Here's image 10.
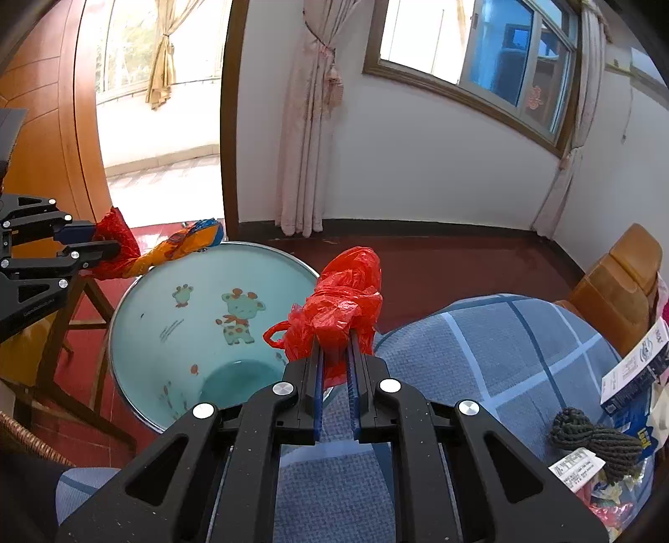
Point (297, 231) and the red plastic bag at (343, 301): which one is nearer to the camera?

the red plastic bag at (343, 301)

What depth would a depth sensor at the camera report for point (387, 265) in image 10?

1.33 meters

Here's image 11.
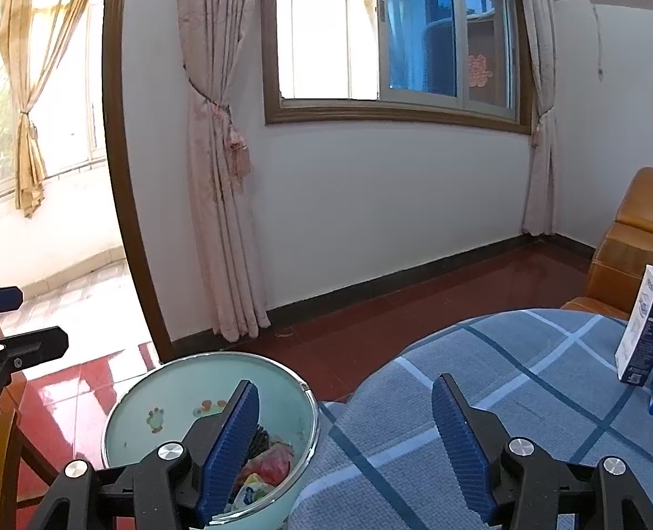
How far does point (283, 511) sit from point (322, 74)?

1.46 meters

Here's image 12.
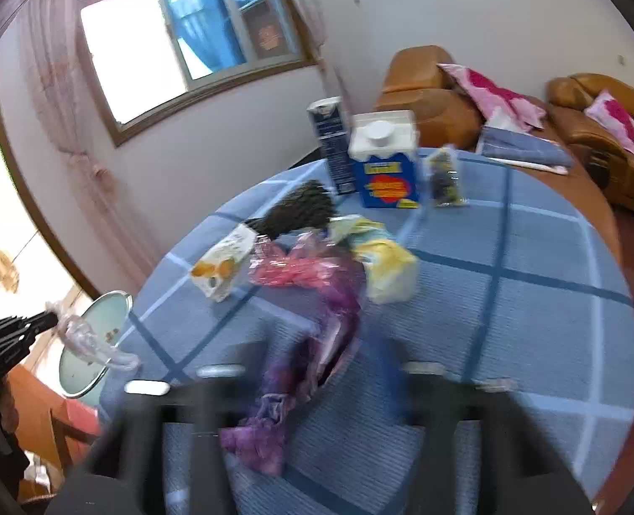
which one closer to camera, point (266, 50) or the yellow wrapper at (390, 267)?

the yellow wrapper at (390, 267)

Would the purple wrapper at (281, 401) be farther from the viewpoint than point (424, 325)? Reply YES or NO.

NO

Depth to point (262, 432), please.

0.12 meters

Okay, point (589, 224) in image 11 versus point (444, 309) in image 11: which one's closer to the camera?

point (444, 309) in image 11

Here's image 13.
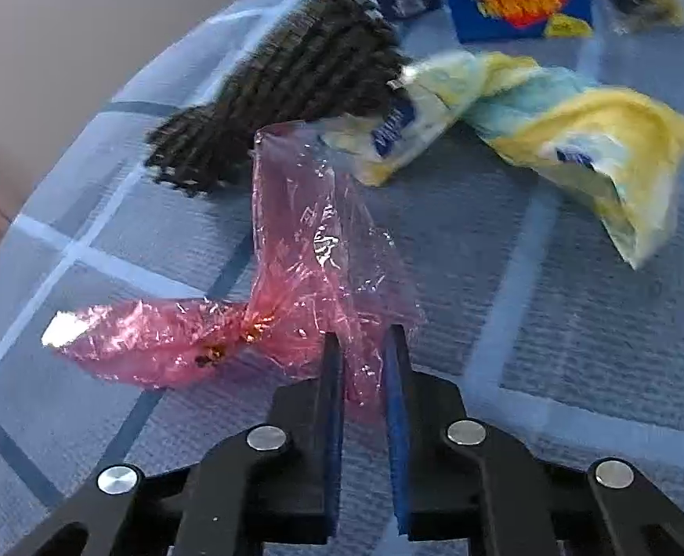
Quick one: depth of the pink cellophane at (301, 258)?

0.14 meters

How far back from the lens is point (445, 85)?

0.15 meters

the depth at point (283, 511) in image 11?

0.23 meters

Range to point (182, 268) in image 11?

1.18 meters

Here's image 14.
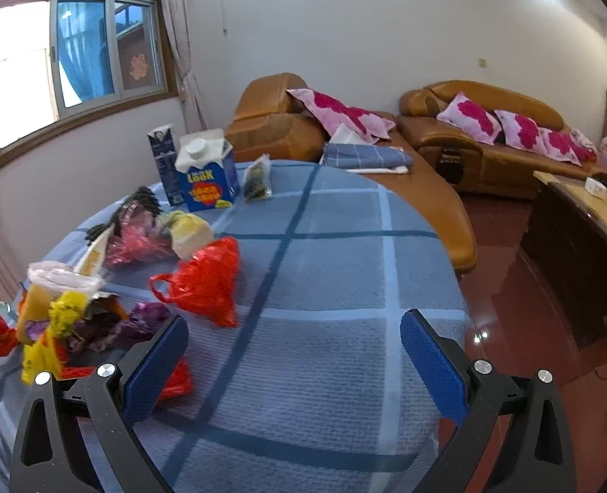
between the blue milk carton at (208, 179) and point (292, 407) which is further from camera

the blue milk carton at (208, 179)

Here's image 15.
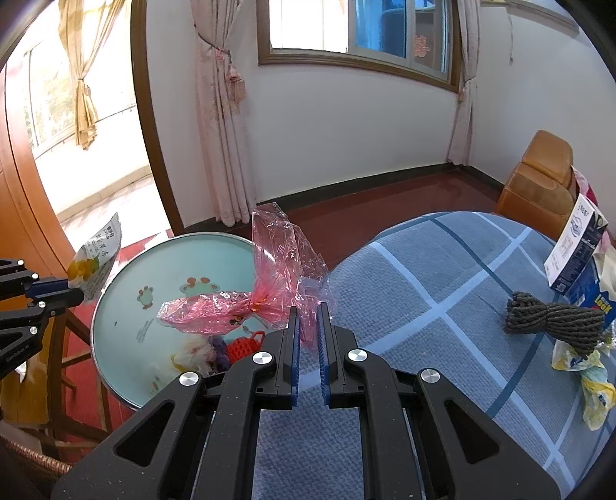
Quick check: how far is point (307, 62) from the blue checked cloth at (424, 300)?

1.25 meters

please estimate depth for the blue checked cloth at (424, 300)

0.19 meters

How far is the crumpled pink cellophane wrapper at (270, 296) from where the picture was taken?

0.14 meters

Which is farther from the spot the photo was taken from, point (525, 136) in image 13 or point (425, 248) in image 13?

point (425, 248) in image 13

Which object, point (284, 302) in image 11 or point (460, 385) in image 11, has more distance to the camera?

point (284, 302) in image 11

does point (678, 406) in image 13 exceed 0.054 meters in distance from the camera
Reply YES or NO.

YES

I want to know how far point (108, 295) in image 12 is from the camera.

0.37 meters

